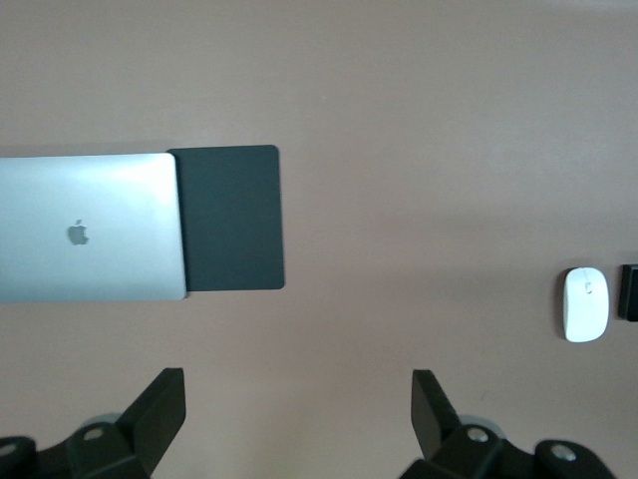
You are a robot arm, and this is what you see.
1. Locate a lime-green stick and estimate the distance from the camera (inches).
lime-green stick not found
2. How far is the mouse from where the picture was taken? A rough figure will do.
22 in
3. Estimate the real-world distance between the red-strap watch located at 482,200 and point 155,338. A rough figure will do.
not visible
